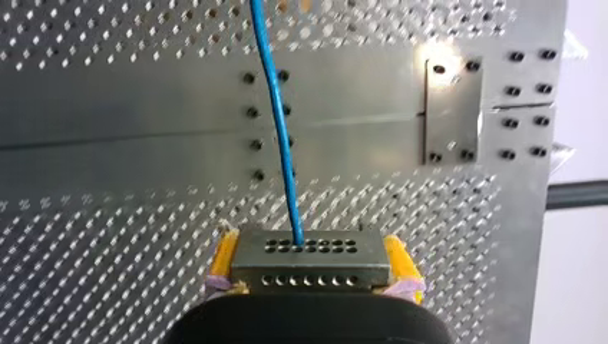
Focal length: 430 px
The real-world distance between the point at (202, 43) and the point at (187, 290) is approximately 10 inches.
The distance separating the point at (572, 86) and the point at (478, 115) is roughly 5 inches.
Relative to the camera, the point at (187, 290) sits at a depth of 18 inches.
The point at (132, 211) has a depth from the camera of 17 inches.
The point at (535, 314) is at a depth of 19 inches.
Seen from the camera, the point at (478, 115) lies at a depth of 16 inches.
